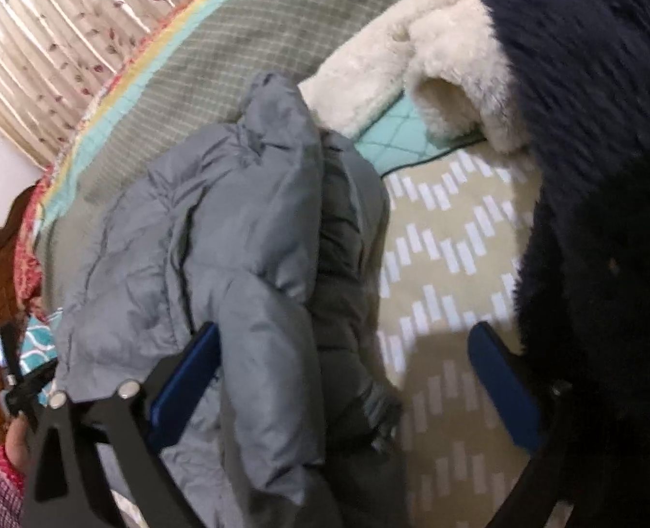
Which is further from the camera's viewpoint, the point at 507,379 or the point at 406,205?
the point at 406,205

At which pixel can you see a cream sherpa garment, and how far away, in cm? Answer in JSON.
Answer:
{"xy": [388, 66], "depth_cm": 19.2}

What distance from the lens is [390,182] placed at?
0.18 m

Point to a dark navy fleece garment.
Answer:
[630, 181]

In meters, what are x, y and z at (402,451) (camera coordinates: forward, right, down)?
(0.114, 0.033, 0.086)

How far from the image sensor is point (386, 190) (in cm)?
17.9

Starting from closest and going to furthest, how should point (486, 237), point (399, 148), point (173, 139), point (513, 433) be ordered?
point (513, 433), point (486, 237), point (399, 148), point (173, 139)

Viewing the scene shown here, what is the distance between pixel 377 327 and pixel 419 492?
0.09 metres

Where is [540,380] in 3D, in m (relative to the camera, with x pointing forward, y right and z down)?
(0.067, 0.063, 0.036)

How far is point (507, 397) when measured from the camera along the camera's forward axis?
0.238 ft

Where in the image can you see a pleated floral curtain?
(50,37)

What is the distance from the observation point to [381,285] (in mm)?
157

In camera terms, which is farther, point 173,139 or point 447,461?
point 173,139

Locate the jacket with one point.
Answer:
(225, 239)

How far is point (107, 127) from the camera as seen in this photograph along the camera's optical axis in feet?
1.28

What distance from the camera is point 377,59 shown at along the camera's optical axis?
195mm

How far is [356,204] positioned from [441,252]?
0.05 meters

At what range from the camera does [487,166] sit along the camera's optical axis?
0.14 m

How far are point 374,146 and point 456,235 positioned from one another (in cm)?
10.1

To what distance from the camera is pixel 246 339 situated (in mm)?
93

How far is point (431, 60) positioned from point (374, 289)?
0.12 metres
